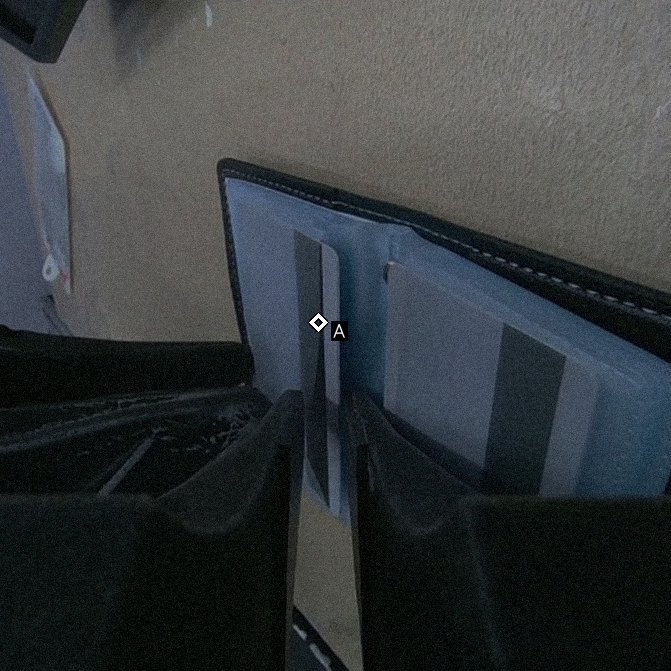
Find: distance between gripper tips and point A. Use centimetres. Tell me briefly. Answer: Distance from the claw tips to point A is estimated at 2.4cm.
